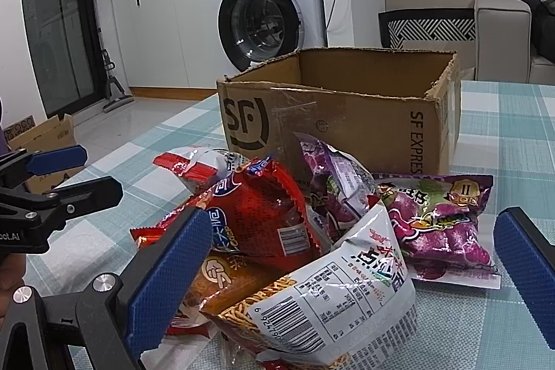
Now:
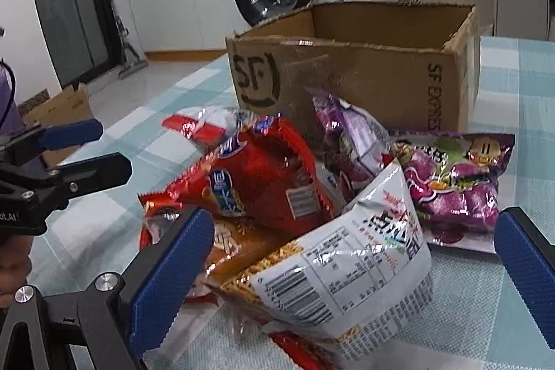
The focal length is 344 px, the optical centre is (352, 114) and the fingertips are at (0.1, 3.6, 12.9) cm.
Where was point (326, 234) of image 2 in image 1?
[317, 269]
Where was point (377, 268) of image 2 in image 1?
[365, 300]
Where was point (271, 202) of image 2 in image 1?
[263, 240]
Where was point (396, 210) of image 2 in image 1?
[382, 247]
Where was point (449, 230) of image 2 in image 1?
[432, 267]
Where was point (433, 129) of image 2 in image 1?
[415, 172]
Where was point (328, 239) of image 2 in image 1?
[319, 273]
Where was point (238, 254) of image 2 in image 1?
[230, 288]
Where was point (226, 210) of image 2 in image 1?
[220, 246]
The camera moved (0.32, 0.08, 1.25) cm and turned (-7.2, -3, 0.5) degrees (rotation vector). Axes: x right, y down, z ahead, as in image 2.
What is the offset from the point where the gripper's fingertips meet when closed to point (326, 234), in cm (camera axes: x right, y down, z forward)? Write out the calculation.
Match in image 1: (317, 269)
Lens distortion: too large to triangulate
Estimated depth ≈ 12.6 cm
Right of the camera ≈ -1.0 cm
Down from the camera ≈ 4.6 cm
From the fingertips = (right, down, depth) − fingertips = (-1.0, 4.6, 12.6) − (0.1, 3.6, 12.9) = (-1.1, 1.0, -0.3) cm
Between the fingers? yes
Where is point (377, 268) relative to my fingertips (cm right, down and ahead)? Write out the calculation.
Match in image 1: (365, 300)
Lens distortion: too large to triangulate
Estimated depth ≈ 12.0 cm
Right of the camera ≈ 1.0 cm
Down from the camera ≈ 5.8 cm
From the fingertips = (right, down, depth) − fingertips = (1.0, 5.8, 12.0) − (0.1, 3.6, 12.9) = (0.9, 2.2, -0.9) cm
Between the fingers? no
